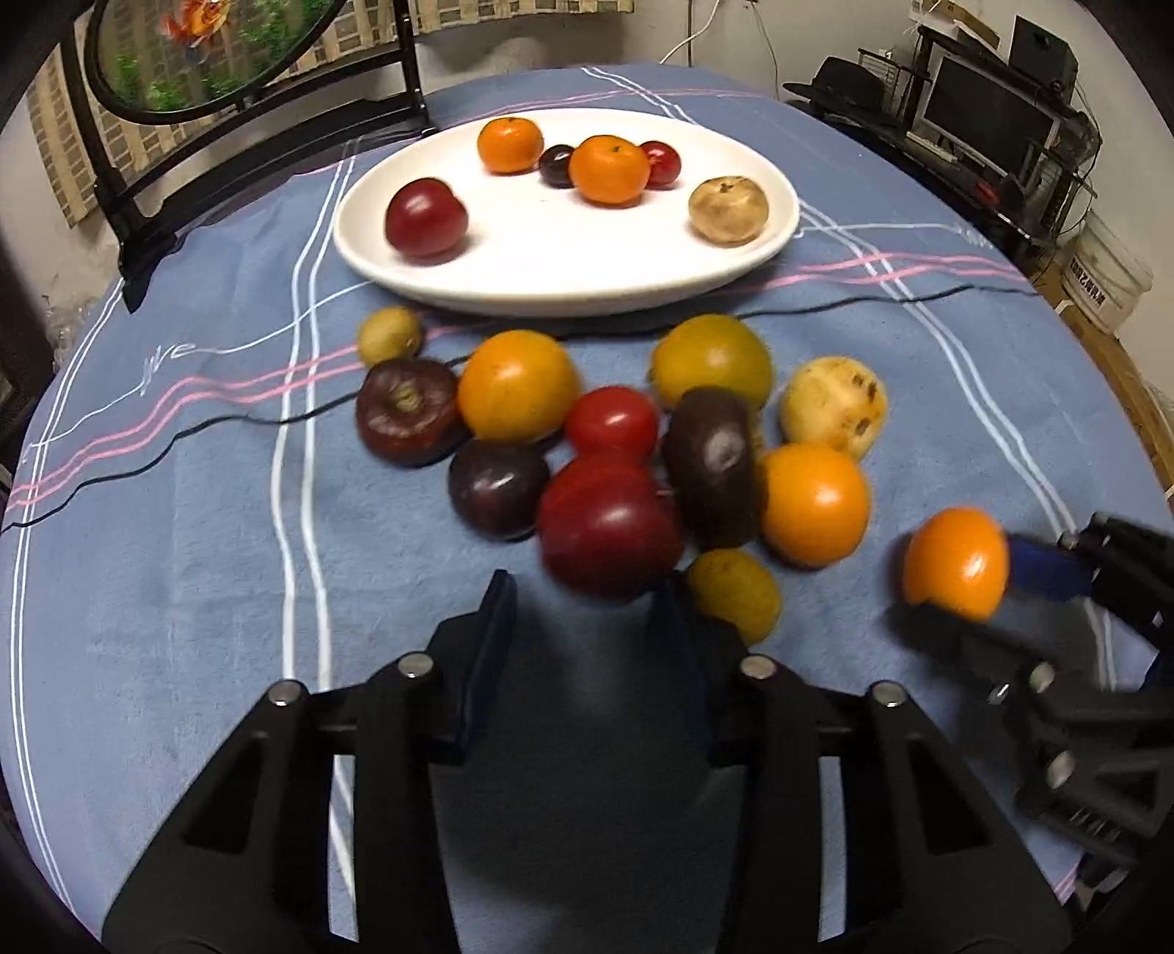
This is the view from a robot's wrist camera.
Any idea how wide the big red plum is? Answer in a sentence.
=> A gripper closing on the big red plum needs an opening of about 33 millimeters.
Ranking the small yellow-green fruit and the white oval plate by distance from the camera, which comes out farther? Answer in a sentence.
=> Between the small yellow-green fruit and the white oval plate, the more distant from the lens is the white oval plate.
What depth does the camera see the big red plum at? Answer in a sentence.
=> The photo places the big red plum at a depth of 100 millimeters.
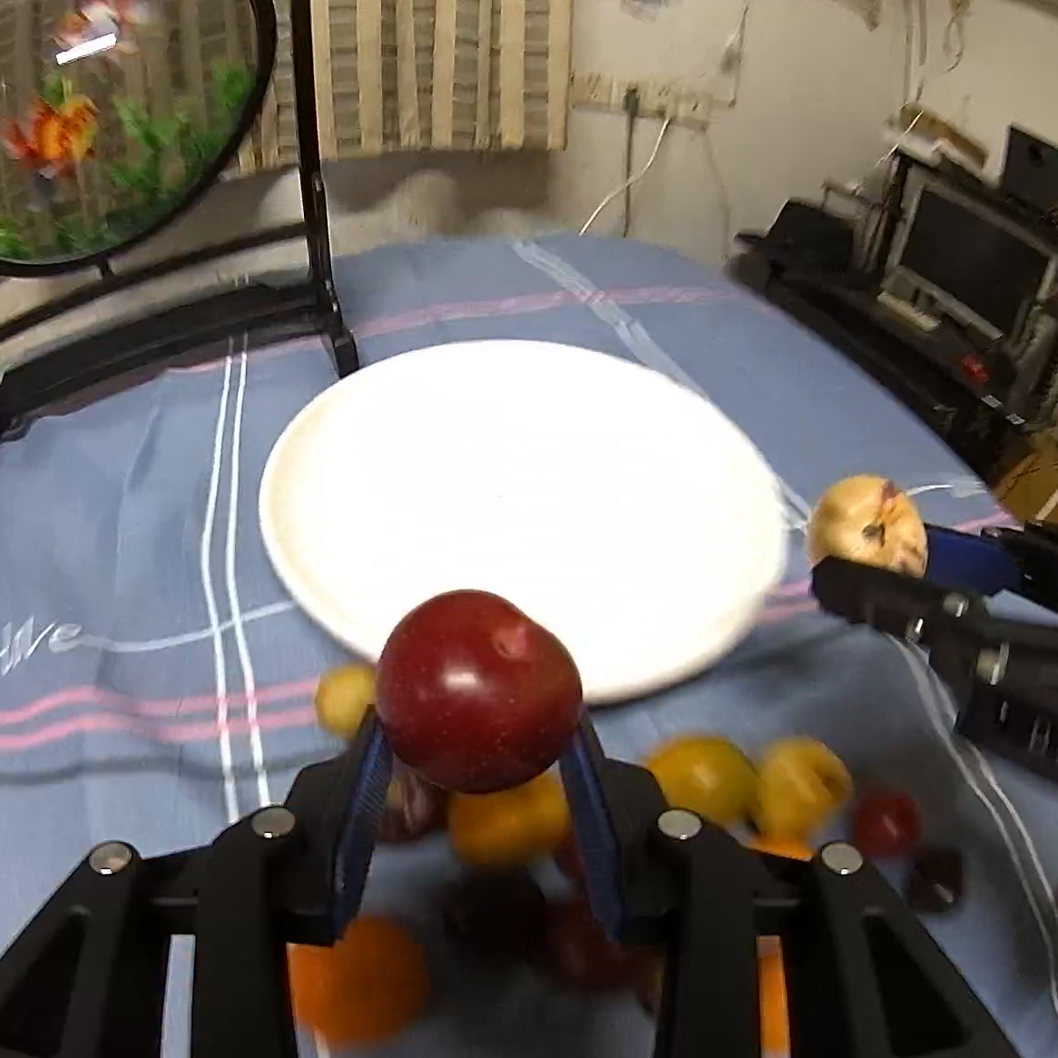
Any idea how wide the dark red plum is? Answer in a sentence.
=> A gripper closing on the dark red plum needs an opening of about 39 millimeters.
Ranking the dark red plum and the white plate by distance from the camera, which comes out farther? Answer in a sentence.
=> Between the dark red plum and the white plate, the more distant from the lens is the white plate.
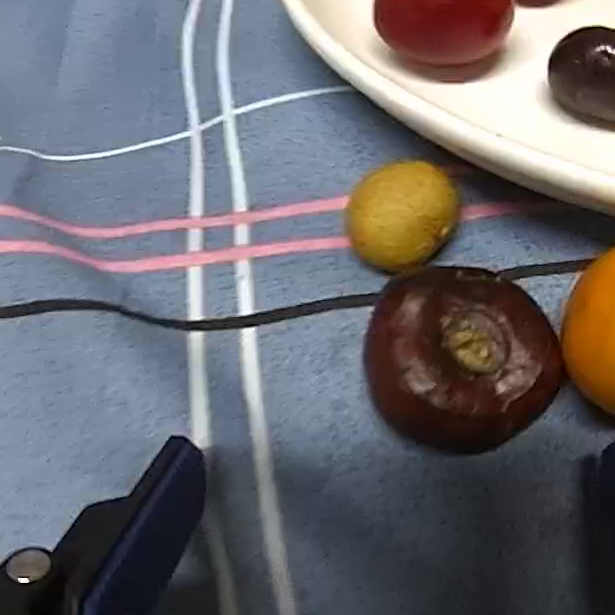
Any idea how wide the small green-yellow fruit is? Answer in a sentence.
=> A gripper closing on the small green-yellow fruit needs an opening of about 29 millimeters.
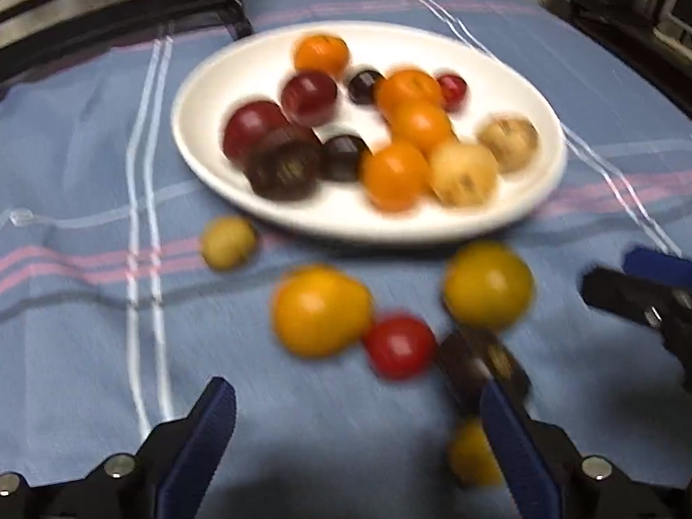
Any idea how wide the small tan fruit at [228, 242] is? Answer in a sentence.
=> A gripper closing on the small tan fruit at [228, 242] needs an opening of about 29 millimeters.
